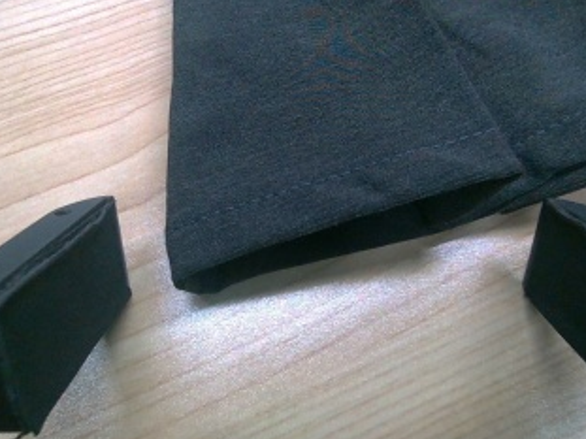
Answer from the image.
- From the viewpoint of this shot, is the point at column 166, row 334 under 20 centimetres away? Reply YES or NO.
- YES
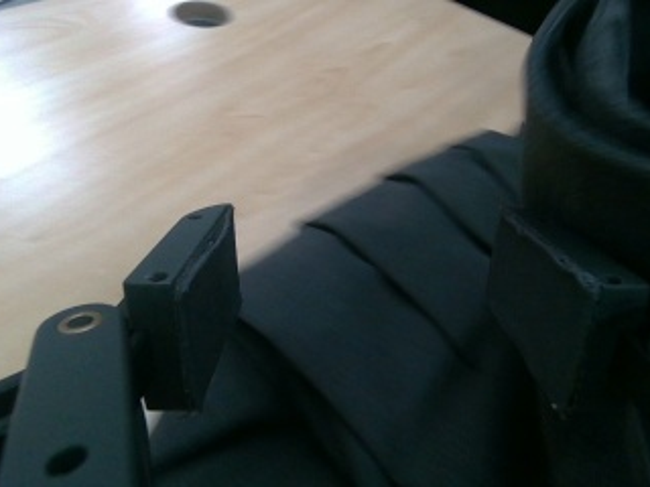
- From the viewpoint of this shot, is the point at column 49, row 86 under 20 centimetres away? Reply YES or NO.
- NO
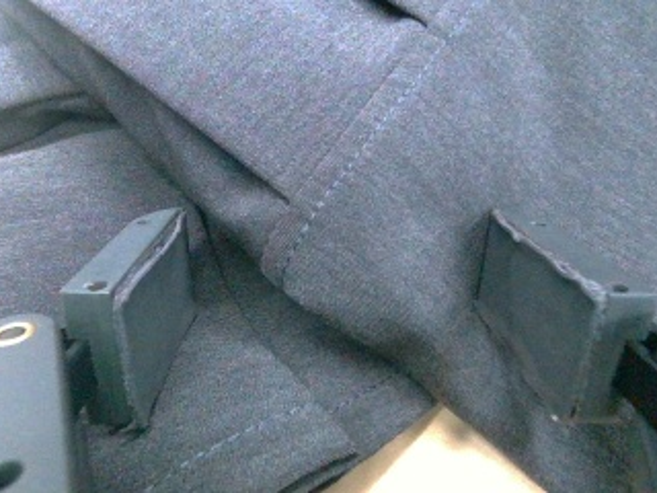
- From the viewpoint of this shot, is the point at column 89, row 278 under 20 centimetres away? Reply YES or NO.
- YES
